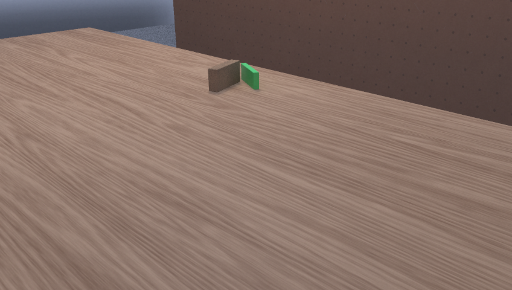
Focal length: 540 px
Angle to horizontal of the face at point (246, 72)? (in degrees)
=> 89 degrees
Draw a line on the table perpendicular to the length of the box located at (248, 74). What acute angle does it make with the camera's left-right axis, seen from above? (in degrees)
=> 17 degrees
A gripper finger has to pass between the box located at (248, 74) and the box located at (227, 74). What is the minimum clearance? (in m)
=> 0.007 m
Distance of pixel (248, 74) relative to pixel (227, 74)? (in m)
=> 0.042 m
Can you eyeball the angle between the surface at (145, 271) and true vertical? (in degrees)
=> 90 degrees
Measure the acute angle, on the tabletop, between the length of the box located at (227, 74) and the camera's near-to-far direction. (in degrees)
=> 28 degrees
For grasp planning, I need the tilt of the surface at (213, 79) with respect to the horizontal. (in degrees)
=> 90 degrees
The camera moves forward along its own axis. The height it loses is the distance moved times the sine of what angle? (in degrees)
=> 22 degrees
